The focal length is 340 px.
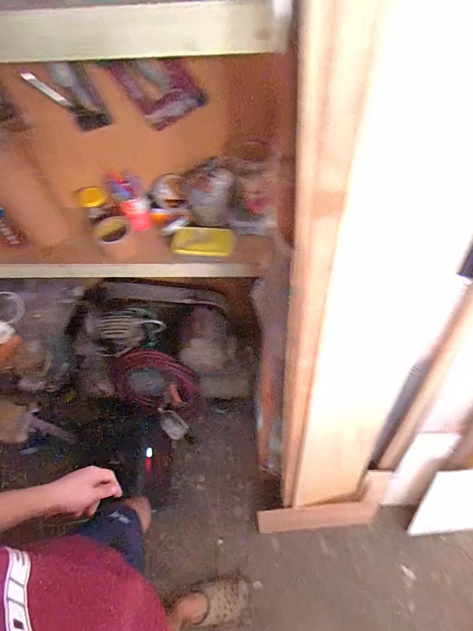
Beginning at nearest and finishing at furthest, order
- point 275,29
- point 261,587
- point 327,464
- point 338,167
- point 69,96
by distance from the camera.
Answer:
point 338,167
point 275,29
point 69,96
point 327,464
point 261,587

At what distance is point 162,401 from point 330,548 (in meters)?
0.791

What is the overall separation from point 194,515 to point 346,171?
129.2 cm

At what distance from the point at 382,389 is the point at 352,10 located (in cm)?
72.4

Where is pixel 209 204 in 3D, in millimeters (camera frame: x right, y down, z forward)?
(-67, -275, 841)

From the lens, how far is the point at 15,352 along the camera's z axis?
892mm

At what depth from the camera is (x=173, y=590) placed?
1.115m

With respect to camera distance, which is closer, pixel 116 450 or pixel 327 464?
pixel 327 464

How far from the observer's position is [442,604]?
1114 millimetres

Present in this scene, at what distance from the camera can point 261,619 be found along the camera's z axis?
3.627 ft

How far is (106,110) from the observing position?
71.6 centimetres

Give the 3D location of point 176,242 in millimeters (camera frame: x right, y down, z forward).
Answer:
(-143, -174, 811)

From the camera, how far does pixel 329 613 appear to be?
3.671 ft

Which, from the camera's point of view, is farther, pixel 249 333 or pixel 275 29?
pixel 249 333

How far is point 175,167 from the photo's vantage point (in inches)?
34.61

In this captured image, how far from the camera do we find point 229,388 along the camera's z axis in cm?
124.2

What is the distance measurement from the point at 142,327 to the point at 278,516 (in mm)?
782

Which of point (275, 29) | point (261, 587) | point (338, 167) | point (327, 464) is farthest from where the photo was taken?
point (261, 587)

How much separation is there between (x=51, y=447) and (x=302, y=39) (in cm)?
131.5

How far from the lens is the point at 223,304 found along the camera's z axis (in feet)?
3.851

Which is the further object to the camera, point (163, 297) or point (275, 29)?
point (163, 297)

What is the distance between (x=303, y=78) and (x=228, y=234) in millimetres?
481

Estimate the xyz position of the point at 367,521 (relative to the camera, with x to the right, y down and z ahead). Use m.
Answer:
(0.464, 0.730, 1.206)
